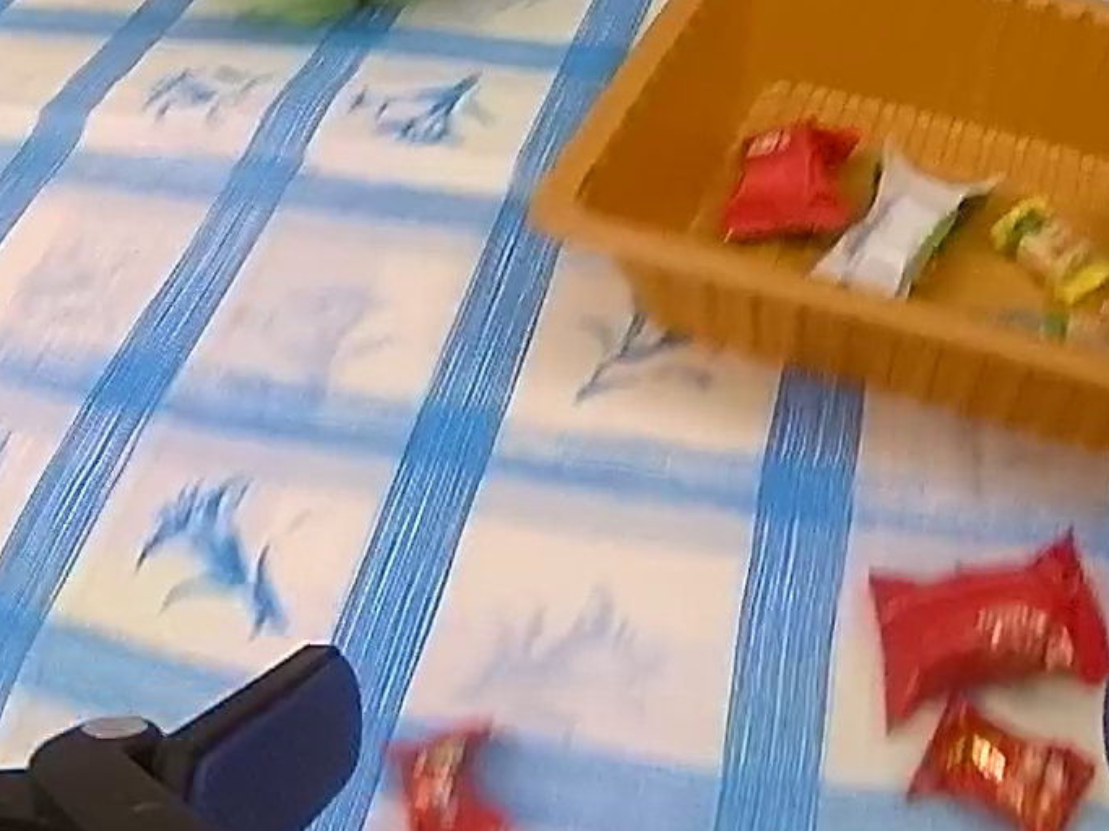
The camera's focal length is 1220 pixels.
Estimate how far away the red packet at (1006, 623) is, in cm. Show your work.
Actual span ≈ 6.2 cm
Opposite edges: (882, 650), (1098, 604)
Span in pixels = √((1098 − 882)² + (650 − 604)²) = 221 px
Depth = focal length × actual span ÷ span in pixels = 1220 × 6.2 ÷ 221 = 34.2 cm
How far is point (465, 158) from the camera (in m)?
0.487
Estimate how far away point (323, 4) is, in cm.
54.1
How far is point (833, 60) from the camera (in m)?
0.515
